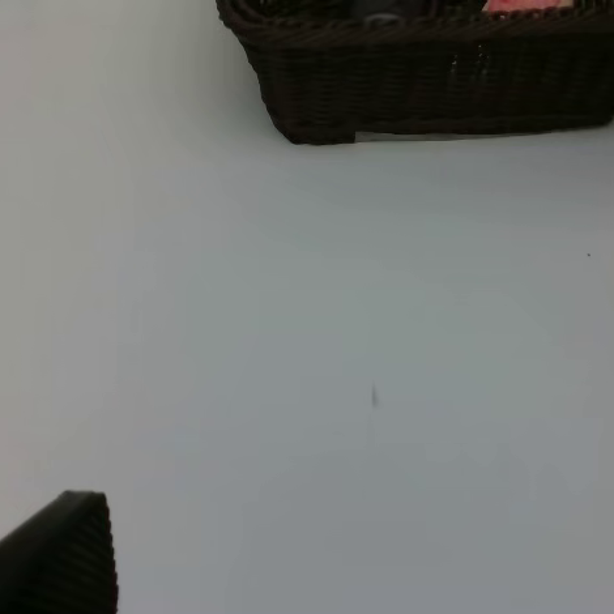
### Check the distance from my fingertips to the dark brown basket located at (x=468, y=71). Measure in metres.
0.420 metres

